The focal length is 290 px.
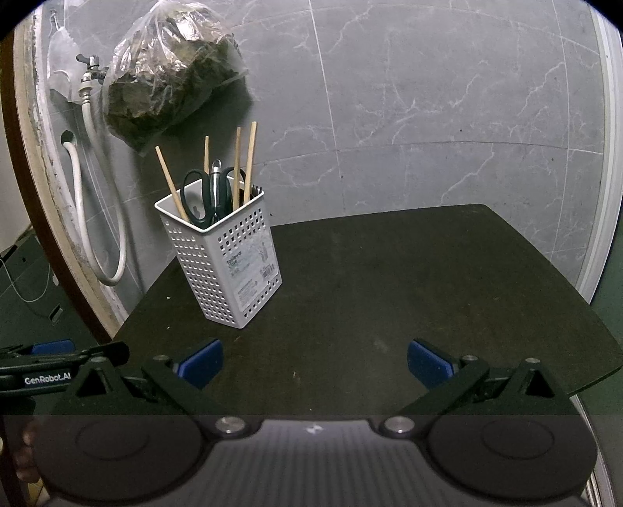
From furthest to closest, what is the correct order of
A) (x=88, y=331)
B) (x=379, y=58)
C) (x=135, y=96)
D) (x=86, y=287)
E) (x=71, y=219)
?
(x=88, y=331) > (x=86, y=287) > (x=71, y=219) > (x=379, y=58) > (x=135, y=96)

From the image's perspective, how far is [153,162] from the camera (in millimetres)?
538

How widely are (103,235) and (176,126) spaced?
13.75 inches

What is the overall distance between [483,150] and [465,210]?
0.14 m

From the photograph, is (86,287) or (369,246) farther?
(86,287)

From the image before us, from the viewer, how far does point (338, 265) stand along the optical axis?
1.433 ft

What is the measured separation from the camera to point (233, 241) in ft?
1.02

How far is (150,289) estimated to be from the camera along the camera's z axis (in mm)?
471

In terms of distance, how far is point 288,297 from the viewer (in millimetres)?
390

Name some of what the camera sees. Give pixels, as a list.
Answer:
- wall tap (90,70)

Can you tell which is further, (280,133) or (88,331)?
(88,331)

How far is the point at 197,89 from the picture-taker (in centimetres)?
37.3

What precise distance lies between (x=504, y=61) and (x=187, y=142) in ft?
2.26

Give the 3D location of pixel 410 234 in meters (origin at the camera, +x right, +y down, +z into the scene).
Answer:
(0.166, -0.061, 0.481)

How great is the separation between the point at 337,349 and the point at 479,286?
0.671 ft

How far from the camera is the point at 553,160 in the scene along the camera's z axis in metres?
0.48

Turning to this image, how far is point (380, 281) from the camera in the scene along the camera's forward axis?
0.39 m

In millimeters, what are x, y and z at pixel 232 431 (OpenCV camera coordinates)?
(-17, 33, 51)
